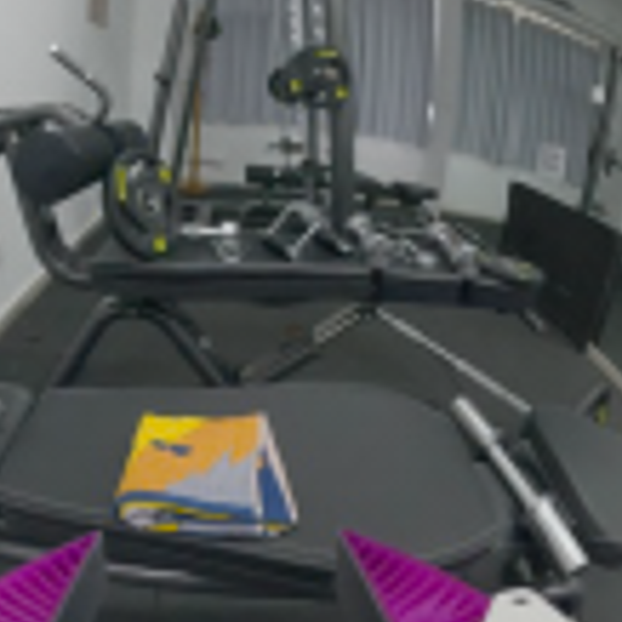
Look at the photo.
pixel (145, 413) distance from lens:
681mm.
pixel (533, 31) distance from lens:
4594mm.
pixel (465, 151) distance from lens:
5178mm.
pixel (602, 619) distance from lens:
922mm.
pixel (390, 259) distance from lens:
1246mm.
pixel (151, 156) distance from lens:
1118mm.
